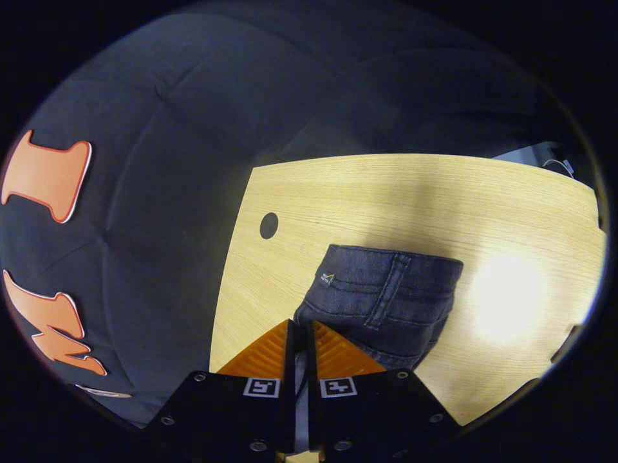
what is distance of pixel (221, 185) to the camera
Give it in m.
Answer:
0.415
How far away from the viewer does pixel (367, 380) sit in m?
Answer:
0.064
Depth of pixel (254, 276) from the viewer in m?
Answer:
0.385
